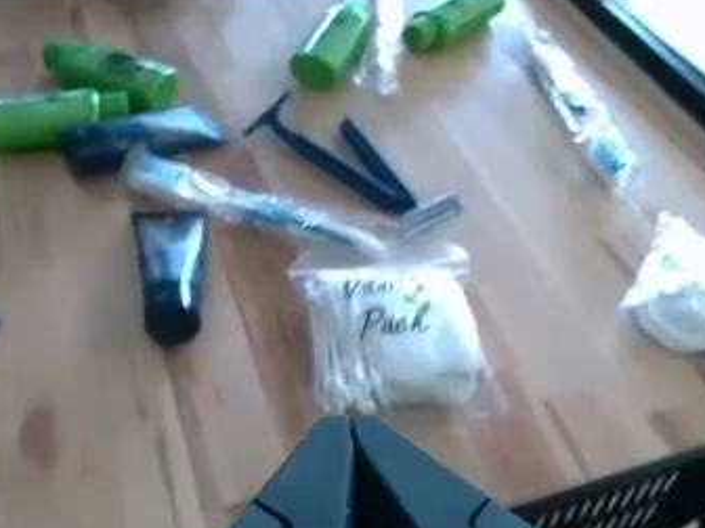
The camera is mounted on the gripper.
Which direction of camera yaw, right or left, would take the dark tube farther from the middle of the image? right
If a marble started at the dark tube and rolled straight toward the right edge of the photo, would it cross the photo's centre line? yes
